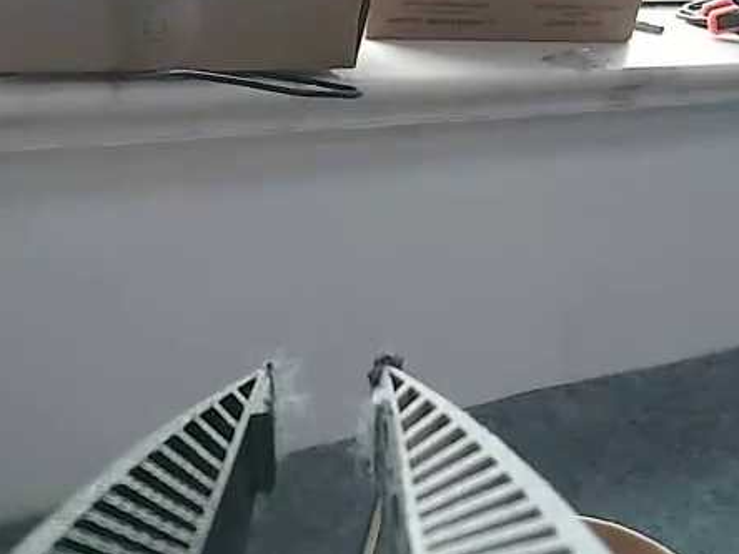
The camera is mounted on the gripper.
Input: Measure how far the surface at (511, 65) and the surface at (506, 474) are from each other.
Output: 38.1 centimetres
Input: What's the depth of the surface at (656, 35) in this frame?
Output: 55.3 centimetres
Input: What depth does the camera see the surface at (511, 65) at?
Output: 44.1 centimetres
